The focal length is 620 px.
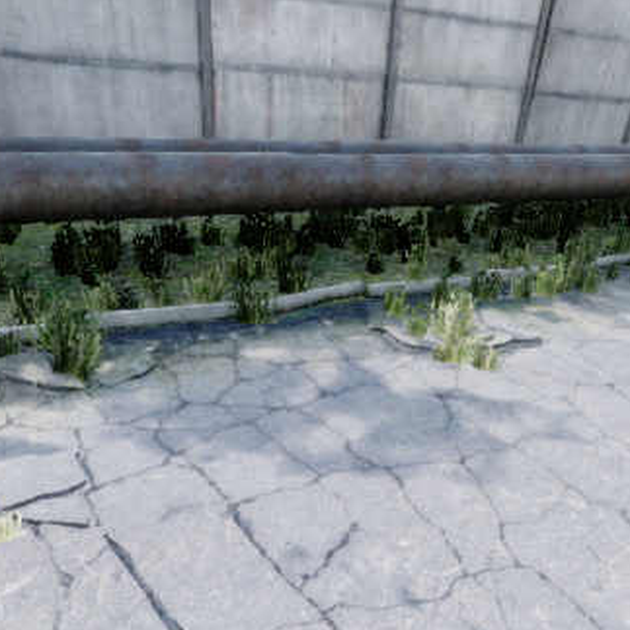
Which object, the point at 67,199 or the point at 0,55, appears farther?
the point at 0,55

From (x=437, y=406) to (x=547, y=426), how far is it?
84 cm

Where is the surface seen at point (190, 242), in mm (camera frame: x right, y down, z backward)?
(-1448, -775, -7866)

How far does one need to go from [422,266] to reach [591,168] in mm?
3457

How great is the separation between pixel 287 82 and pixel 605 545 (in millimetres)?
8040

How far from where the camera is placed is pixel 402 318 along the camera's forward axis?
6.36m

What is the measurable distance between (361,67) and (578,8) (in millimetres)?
4223

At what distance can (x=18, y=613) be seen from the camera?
277 centimetres

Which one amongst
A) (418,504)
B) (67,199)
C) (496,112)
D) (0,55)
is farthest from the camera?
(496,112)

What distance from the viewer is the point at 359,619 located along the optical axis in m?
2.78

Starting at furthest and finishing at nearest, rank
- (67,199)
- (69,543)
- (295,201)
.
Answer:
1. (295,201)
2. (67,199)
3. (69,543)

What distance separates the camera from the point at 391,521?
346 centimetres

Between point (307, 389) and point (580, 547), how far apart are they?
238 cm

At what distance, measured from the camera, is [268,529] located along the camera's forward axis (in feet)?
11.0

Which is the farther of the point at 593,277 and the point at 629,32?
the point at 629,32

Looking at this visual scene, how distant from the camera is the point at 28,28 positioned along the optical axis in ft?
26.7

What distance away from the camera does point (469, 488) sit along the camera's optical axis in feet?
12.4

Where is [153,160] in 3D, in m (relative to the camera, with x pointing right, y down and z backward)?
(-1.46, -1.34, -6.29)

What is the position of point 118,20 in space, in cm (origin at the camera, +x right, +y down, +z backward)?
(-230, -339, -851)

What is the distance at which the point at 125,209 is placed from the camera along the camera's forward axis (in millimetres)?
6228

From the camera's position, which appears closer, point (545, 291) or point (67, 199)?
point (67, 199)

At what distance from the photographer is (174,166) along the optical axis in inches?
250

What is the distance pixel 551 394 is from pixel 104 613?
3.81m
